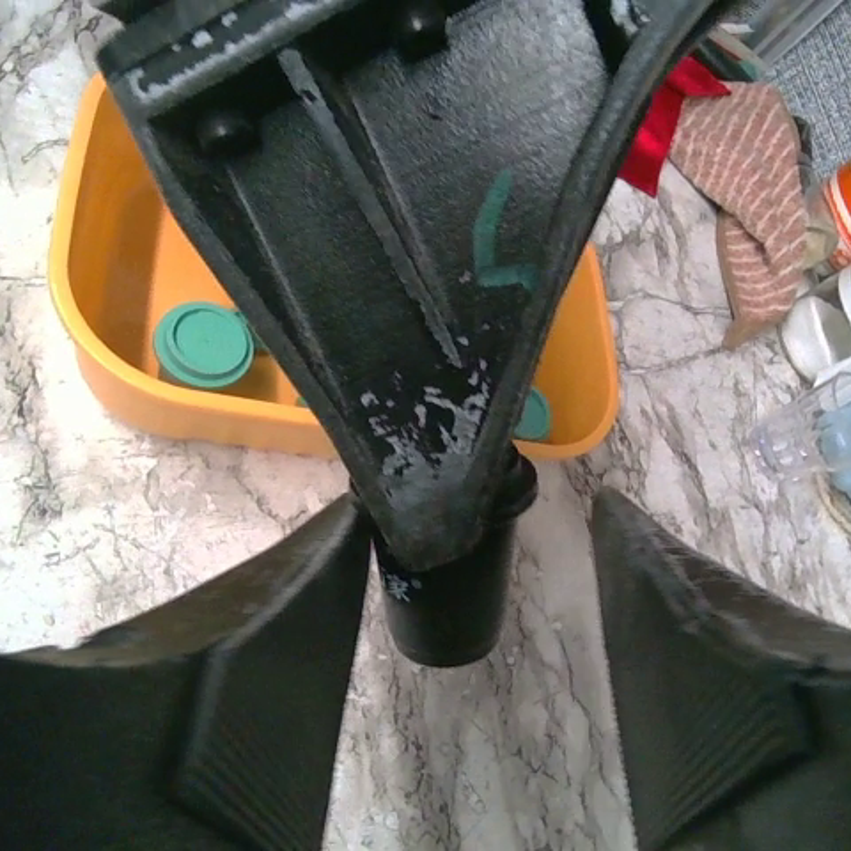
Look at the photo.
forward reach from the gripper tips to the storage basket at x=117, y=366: 77 millimeters
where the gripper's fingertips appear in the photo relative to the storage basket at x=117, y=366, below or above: below
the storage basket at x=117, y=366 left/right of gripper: left
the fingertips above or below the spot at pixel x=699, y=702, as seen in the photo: above
